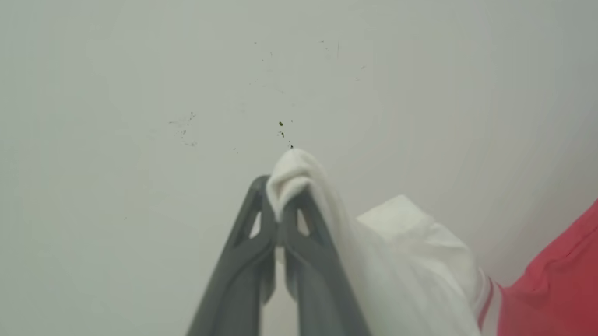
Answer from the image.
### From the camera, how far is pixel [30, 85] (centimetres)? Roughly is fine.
It's about 35 cm away.

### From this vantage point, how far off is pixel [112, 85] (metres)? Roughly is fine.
Roughly 0.37 m from the viewpoint.

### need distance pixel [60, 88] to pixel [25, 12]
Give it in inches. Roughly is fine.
I get 3 in.

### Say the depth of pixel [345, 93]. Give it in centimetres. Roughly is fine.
Approximately 41 cm.

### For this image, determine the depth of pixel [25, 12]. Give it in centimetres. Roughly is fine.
Around 35 cm.

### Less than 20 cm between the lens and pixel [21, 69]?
No.

